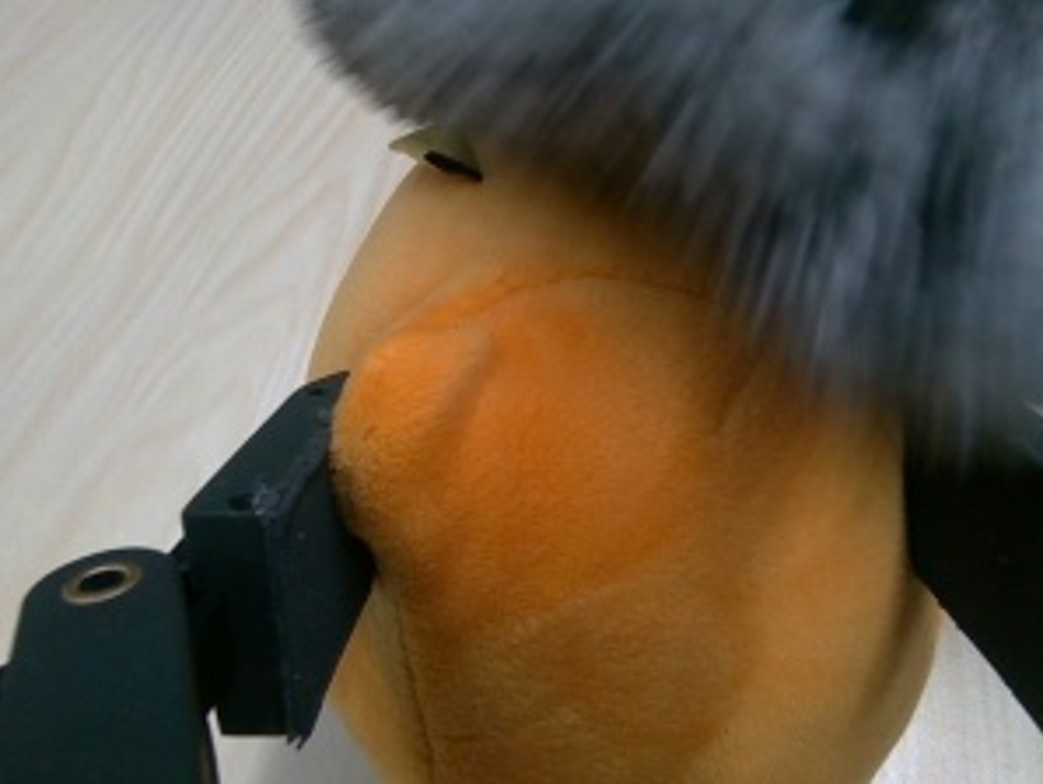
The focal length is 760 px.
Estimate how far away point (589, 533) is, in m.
0.073
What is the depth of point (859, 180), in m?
0.061
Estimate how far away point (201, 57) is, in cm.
34.0
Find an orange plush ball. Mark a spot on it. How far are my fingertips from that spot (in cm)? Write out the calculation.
Where the fingertips would meet: at (639, 414), depth ≈ 11.4 cm
Orange plush ball: at (649, 617), depth ≈ 7.4 cm
Forward = object depth − fingertip depth = 7.4 − 11.4 = -4.0 cm
Right of the fingertips ≈ -0.2 cm
Down from the fingertips ≈ 1.7 cm
Straight-line distance = √(forward² + right² + down²) = √((-4.0)² + (-0.2)² + 1.7²) = 4.4 cm
